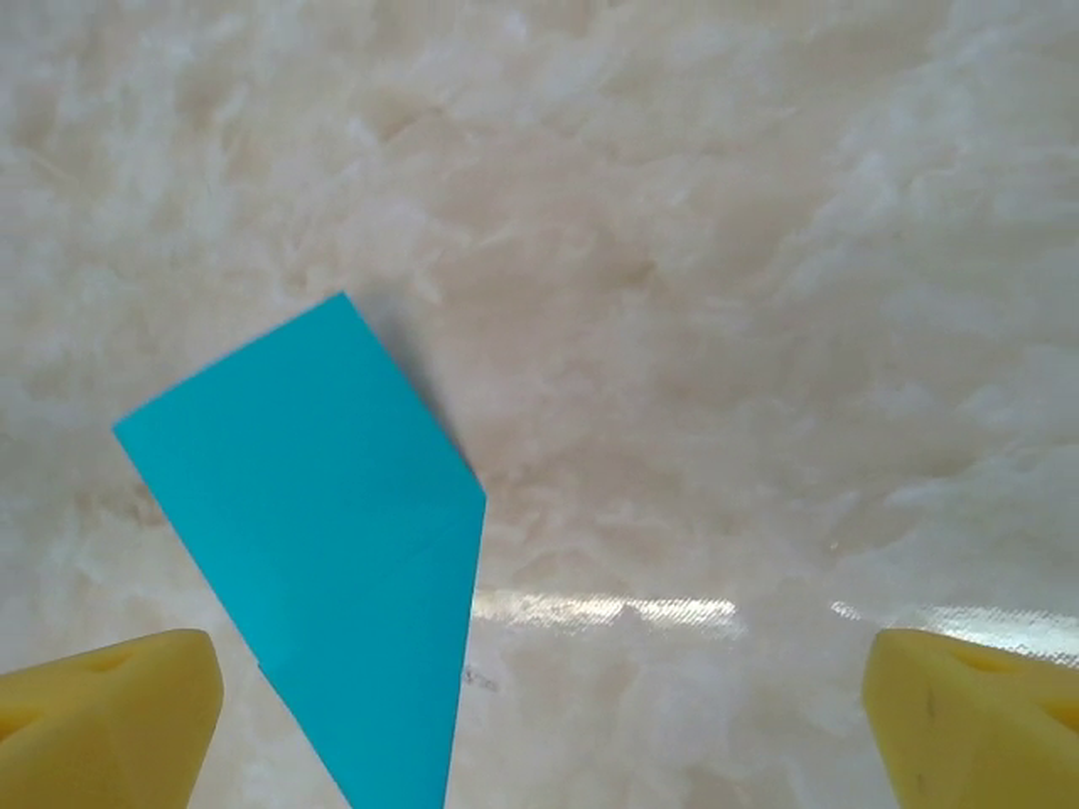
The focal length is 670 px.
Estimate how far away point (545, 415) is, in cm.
24.4
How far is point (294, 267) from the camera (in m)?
0.299
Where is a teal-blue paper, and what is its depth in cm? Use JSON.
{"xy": [324, 504], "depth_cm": 23.0}
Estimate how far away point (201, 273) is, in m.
0.316
